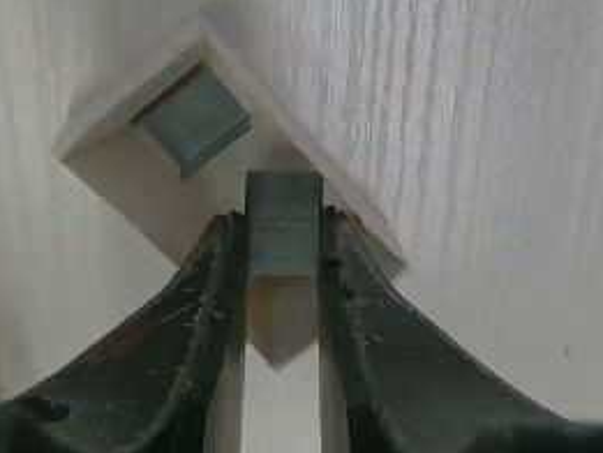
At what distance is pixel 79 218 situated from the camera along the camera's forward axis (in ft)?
0.512

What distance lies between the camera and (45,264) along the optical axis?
6.27 inches

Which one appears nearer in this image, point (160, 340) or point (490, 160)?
point (160, 340)

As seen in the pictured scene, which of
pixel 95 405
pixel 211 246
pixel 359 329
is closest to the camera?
pixel 95 405

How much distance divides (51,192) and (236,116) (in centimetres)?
3.5

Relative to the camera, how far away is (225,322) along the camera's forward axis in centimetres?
10.1

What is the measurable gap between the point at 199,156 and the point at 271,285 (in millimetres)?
24

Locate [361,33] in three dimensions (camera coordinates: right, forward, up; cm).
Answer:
(1.0, 14.7, 3.2)

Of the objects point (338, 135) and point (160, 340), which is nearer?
point (160, 340)

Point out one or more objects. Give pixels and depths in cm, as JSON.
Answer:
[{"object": "staples", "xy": [283, 216], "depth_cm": 14.2}, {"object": "open whitish box", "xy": [176, 169], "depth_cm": 14.8}]

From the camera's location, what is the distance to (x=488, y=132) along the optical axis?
15.8 centimetres

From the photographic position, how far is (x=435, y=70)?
0.152 m

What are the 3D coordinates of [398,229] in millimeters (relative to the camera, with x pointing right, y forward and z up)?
(18, 165, 0)

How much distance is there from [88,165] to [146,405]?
0.078 meters

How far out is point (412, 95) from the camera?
0.153m

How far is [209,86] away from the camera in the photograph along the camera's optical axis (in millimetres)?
144

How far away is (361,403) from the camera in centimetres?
7.9
